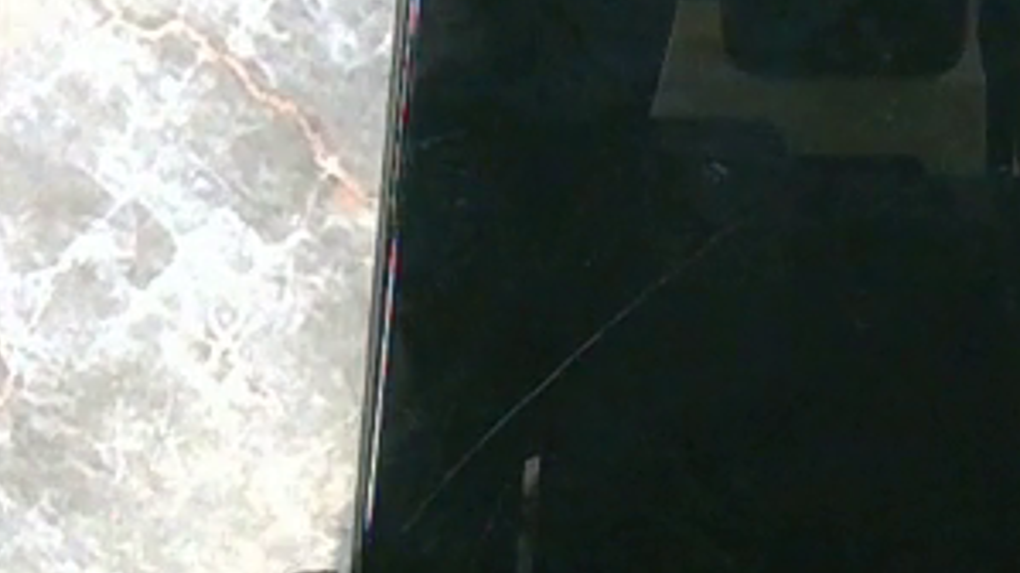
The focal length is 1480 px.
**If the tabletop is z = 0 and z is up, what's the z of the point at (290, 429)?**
approximately 0.0 centimetres

